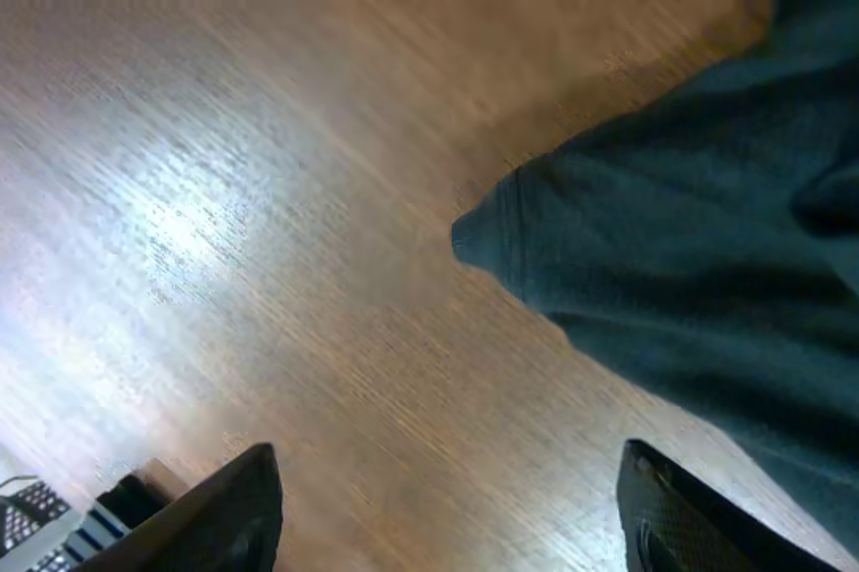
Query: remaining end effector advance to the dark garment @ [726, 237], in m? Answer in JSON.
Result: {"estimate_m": 0.071}
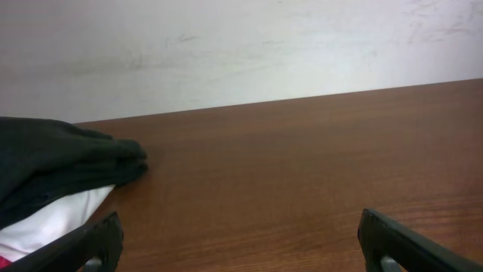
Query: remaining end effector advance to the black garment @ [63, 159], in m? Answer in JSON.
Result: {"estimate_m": 0.168}
